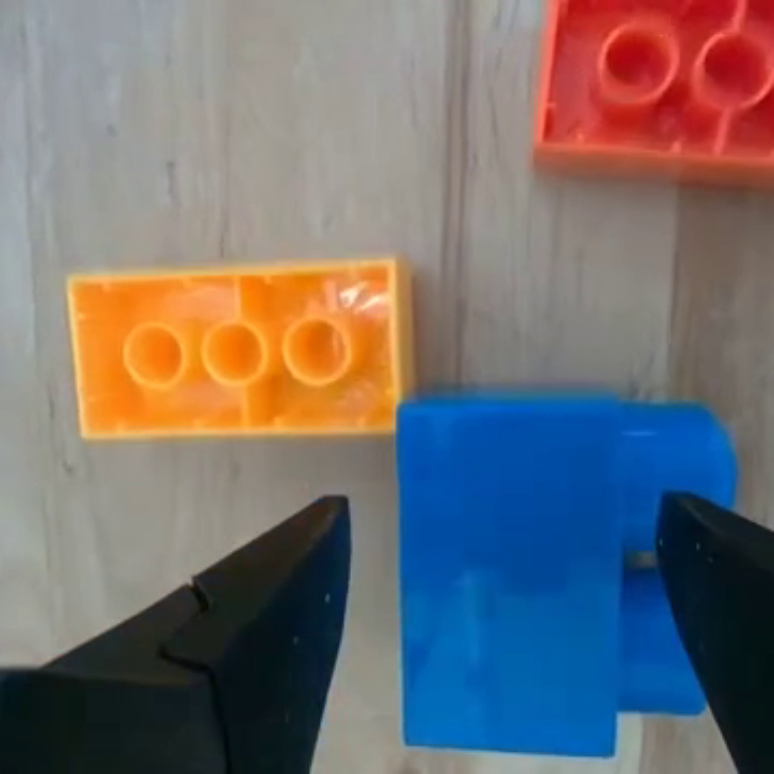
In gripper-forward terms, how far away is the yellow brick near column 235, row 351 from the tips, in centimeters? 3.2 cm.
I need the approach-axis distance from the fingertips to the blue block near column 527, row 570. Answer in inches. 0.2 in.
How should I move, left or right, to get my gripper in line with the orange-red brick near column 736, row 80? Right.
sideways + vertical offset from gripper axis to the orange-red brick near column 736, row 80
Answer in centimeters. 3.9 cm to the right / 6.5 cm up.
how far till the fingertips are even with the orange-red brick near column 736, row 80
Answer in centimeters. 2.9 cm.
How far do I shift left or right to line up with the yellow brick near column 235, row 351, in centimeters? 4.9 cm to the left.
